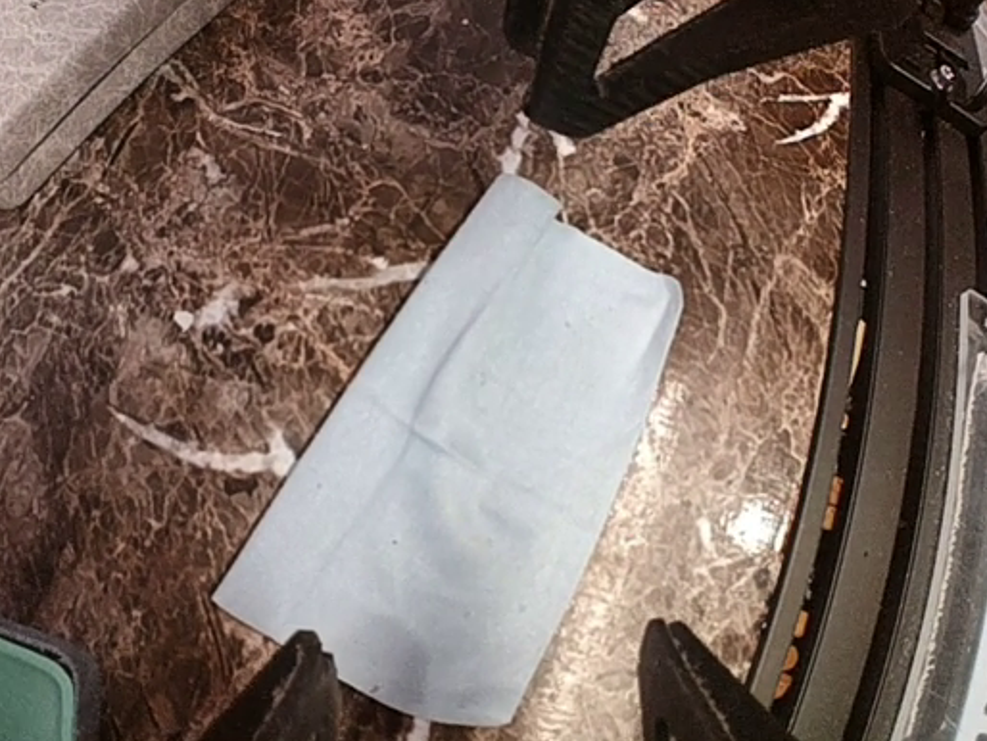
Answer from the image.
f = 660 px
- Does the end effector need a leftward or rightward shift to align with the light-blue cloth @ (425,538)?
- Left, as far as I can tell.
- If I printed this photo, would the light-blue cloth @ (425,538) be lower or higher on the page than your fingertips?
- In the photo, the light-blue cloth @ (425,538) appears higher than the fingertips.
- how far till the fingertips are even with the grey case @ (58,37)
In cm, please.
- Approximately 10.8 centimeters.
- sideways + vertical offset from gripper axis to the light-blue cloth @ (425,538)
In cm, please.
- It's 1.5 centimeters to the left and 2.4 centimeters down.
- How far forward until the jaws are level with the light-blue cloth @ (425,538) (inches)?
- Roughly 2.1 inches.
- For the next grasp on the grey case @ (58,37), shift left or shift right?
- Left, that's it.
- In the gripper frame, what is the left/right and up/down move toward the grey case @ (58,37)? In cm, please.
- To line the gripper up with the grey case @ (58,37) in its own frame, it should move 12.3 centimeters to the left and 9.7 centimeters up.
